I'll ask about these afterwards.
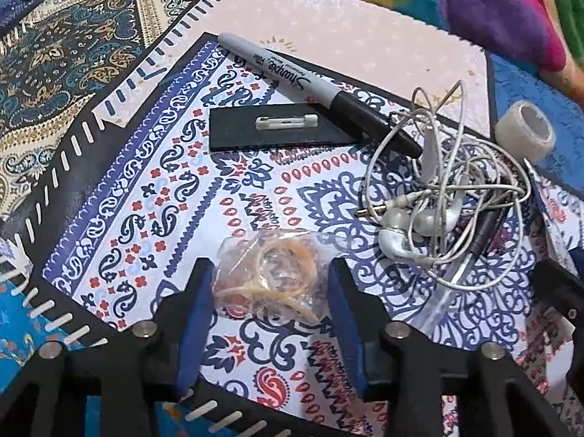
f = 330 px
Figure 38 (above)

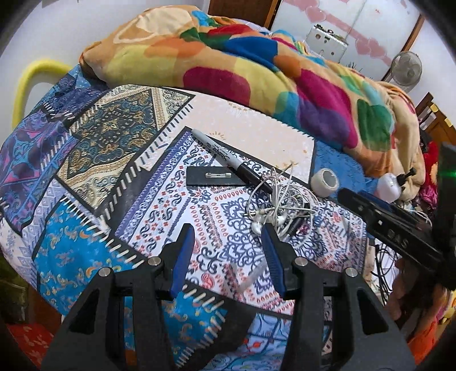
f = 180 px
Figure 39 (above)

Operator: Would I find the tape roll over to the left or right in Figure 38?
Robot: right
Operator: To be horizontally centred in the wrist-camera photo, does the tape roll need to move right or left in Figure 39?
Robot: left
